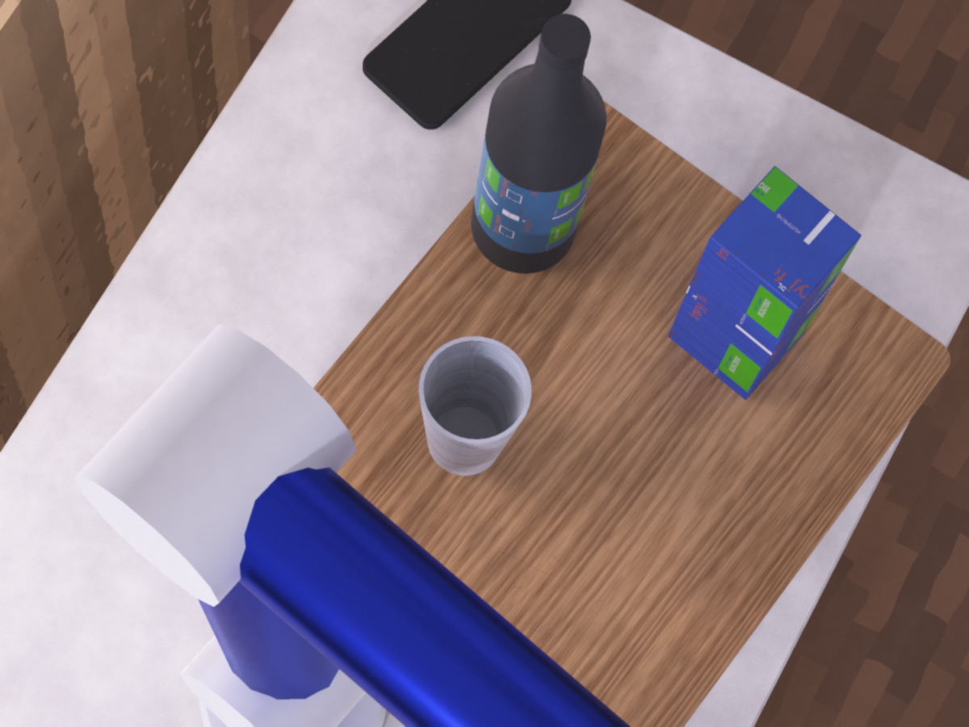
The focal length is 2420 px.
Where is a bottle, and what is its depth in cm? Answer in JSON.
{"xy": [539, 153], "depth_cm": 153.5}
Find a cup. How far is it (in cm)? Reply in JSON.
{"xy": [472, 402], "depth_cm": 167.3}
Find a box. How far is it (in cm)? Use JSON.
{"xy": [761, 282], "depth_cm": 152.9}
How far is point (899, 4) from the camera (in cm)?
254.7
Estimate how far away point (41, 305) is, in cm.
204.7
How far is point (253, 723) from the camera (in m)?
1.425
